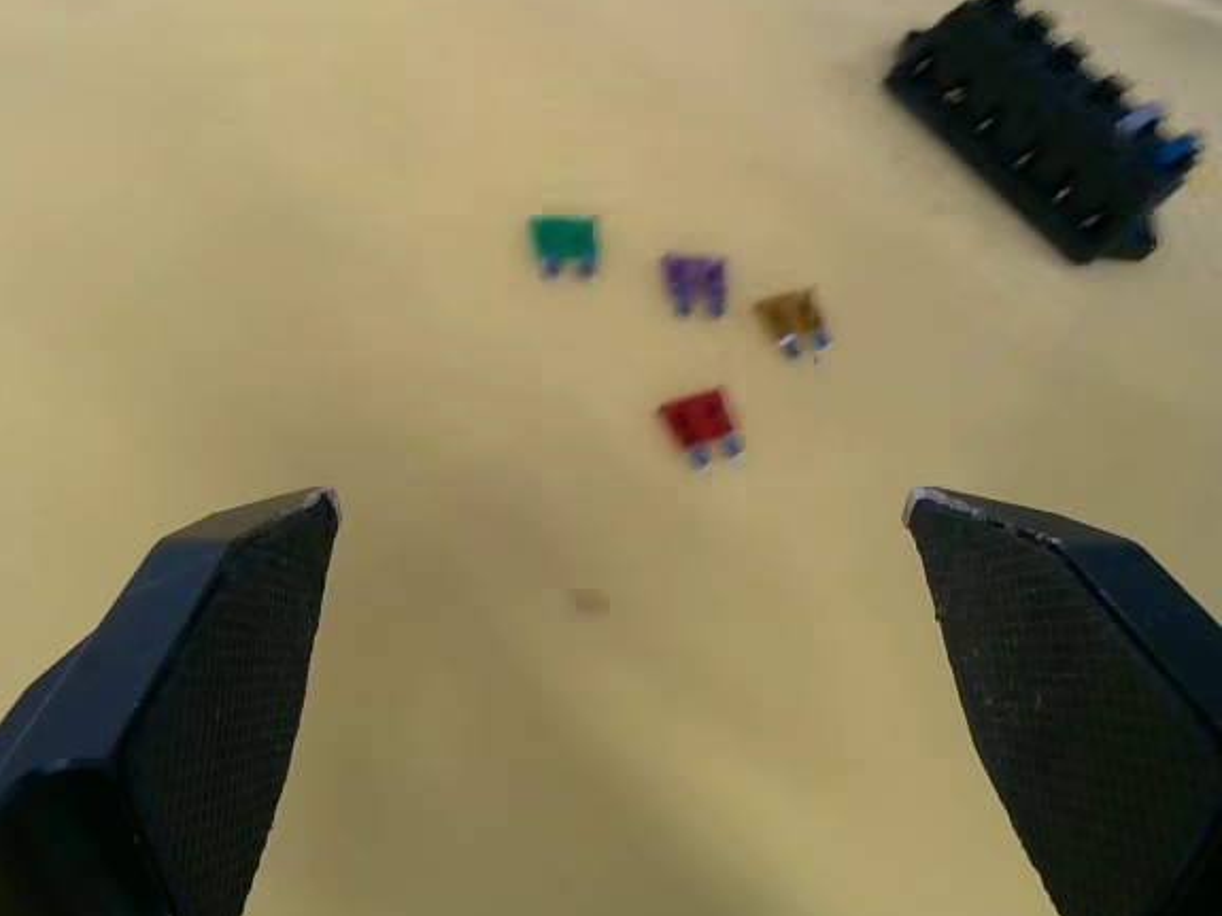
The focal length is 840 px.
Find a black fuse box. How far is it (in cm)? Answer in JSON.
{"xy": [1046, 122], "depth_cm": 26.2}
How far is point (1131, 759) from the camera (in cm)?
6.5
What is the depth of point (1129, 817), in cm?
6.5
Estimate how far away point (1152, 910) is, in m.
0.062
